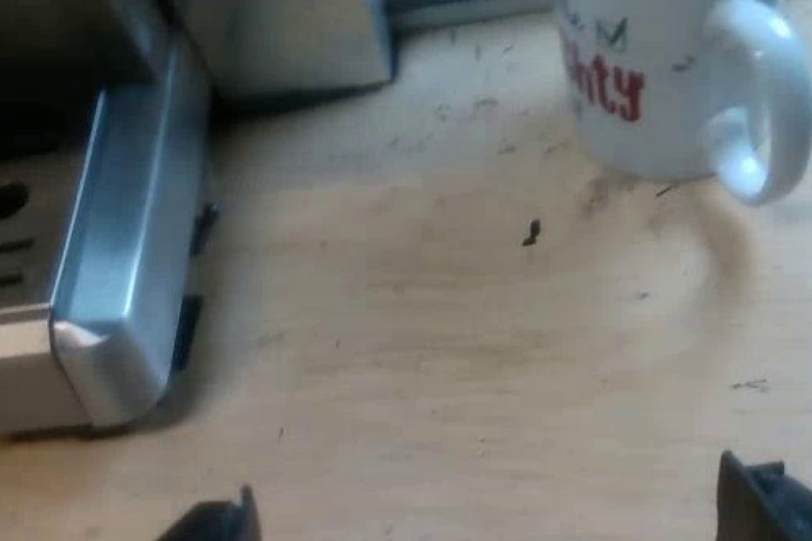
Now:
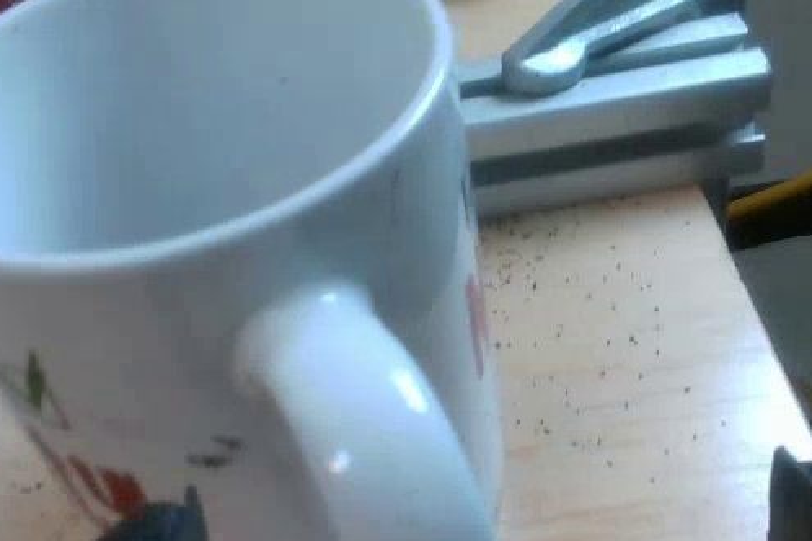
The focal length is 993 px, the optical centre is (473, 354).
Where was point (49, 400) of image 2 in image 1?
[622, 39]
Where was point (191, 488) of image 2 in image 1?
[667, 83]
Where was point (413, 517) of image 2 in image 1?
[783, 71]
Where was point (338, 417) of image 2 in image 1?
[756, 37]
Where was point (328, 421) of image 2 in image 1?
[752, 38]
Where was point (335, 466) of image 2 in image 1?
[755, 54]
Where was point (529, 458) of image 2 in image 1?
hidden
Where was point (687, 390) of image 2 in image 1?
out of view
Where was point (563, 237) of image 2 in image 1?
out of view
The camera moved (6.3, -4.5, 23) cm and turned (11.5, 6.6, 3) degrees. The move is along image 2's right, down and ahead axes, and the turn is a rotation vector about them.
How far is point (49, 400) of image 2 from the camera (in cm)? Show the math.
Same point in image 1: (622, 39)
Lens distortion: small
With the camera's turn undone = (622, 39) rotated by (-11.5, -6.6, -3) degrees = (492, 246)
Parallax in x = 492 − 49 = 443 px
Pixels from centre = 492 − 473 = 19 px
Depth = (focal length × move right − pixels from centre × move ahead) / parallax = (993 × 6.3 − 19 × 23) / 443 = (6255.9 − 437) / 443 = 5818.9 / 443 = 13.1 cm
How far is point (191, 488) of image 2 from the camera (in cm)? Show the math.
Same point in image 1: (667, 83)
Lens distortion: small
With the camera's turn undone = (667, 83) rotated by (-11.5, -6.6, -3) degrees = (537, 285)
Parallax in x = 537 − 191 = 346 px
Pixels from centre = 537 − 473 = 64 px
Depth = (focal length × move right − pixels from centre × move ahead) / parallax = (993 × 6.3 − 64 × 23) / 346 = (6255.9 − 1472) / 346 = 4783.9 / 346 = 13.8 cm
